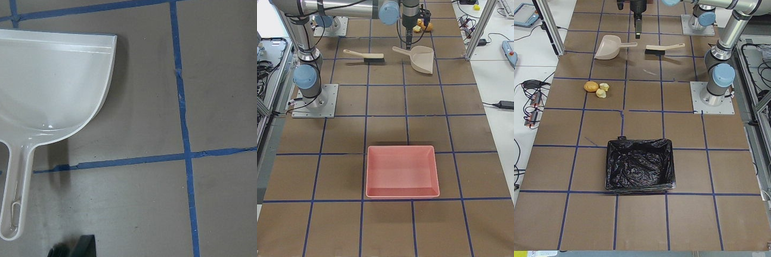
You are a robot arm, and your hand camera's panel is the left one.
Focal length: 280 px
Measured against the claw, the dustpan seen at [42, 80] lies left.
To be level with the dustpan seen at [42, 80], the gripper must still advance 28.4 centimetres.
